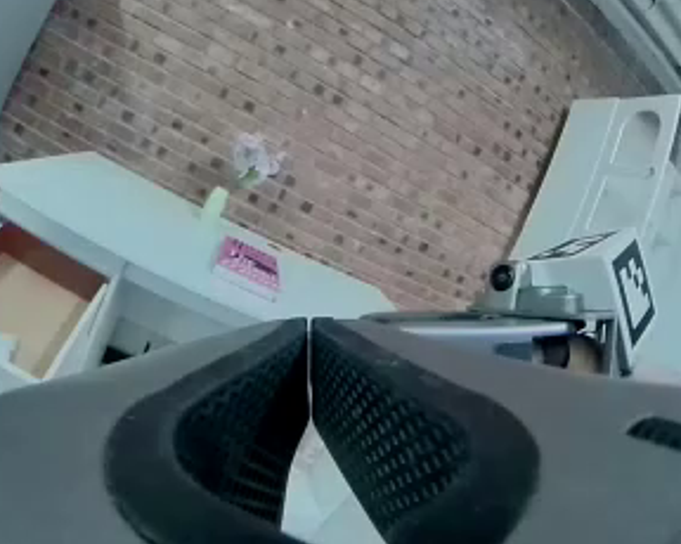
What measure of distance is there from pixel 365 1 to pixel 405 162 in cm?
68.9

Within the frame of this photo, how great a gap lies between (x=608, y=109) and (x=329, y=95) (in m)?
1.30

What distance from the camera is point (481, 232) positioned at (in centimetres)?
168.3

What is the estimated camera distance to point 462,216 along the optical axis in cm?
161.6

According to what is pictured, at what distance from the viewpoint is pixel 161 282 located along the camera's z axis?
29.69 inches

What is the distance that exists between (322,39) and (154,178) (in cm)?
84.1

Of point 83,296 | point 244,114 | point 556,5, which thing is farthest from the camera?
point 556,5

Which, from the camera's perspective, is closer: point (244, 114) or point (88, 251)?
point (88, 251)

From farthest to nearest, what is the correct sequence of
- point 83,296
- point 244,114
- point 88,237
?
point 244,114, point 83,296, point 88,237

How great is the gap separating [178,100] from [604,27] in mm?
2319

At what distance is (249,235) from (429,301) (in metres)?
0.91

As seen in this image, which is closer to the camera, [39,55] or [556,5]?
[39,55]

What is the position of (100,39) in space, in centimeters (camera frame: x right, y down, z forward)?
(-87.6, -78.1, 92.2)

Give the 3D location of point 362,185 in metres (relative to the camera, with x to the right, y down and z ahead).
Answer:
(0.094, -0.342, 1.422)

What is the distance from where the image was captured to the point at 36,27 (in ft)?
2.51

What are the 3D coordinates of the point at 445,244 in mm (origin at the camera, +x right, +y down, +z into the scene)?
(481, -110, 1644)

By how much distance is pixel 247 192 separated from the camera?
1304 mm

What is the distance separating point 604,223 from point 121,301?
178.0 cm

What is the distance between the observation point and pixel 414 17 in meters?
1.21

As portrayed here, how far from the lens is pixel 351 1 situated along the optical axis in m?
1.11

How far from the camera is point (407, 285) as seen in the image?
166.3 cm

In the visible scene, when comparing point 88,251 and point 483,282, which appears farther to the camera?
point 483,282

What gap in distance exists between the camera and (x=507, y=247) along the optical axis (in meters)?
1.76
